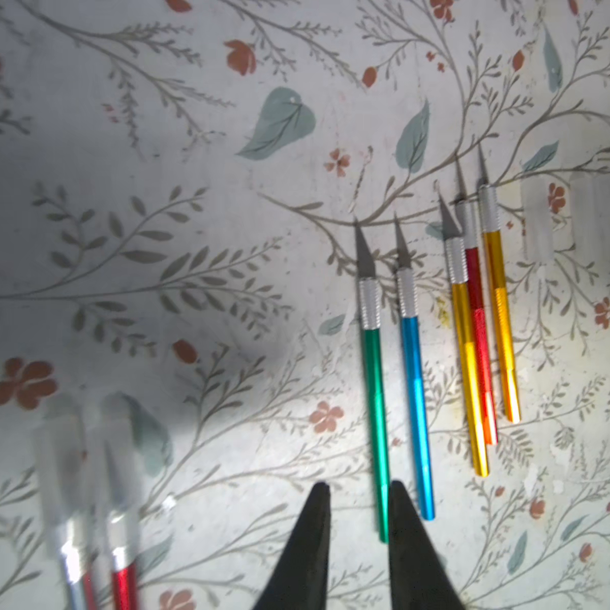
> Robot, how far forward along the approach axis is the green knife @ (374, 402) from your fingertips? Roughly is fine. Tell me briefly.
5 centimetres more.
